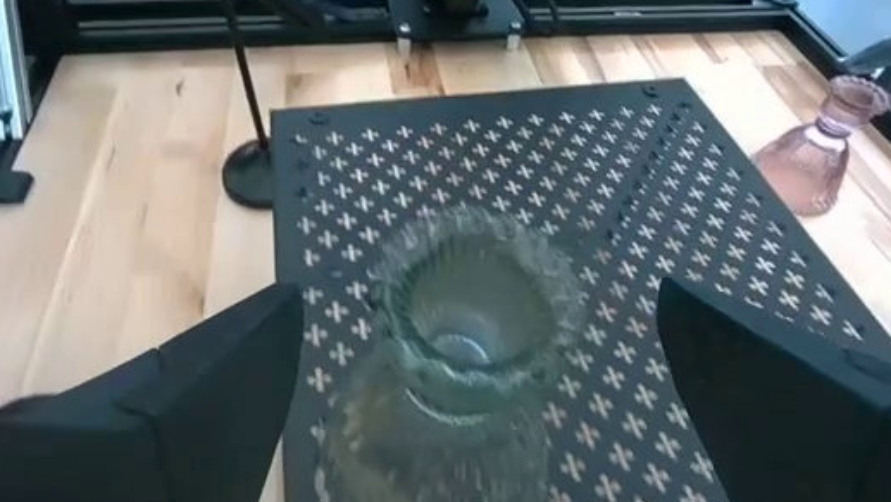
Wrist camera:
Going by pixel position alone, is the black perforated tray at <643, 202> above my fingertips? Yes
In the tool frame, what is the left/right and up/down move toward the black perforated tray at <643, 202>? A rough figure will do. 79 millimeters right; 28 millimeters down
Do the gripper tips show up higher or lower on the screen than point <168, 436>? Higher
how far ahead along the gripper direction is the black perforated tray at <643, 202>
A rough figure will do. About 130 millimeters
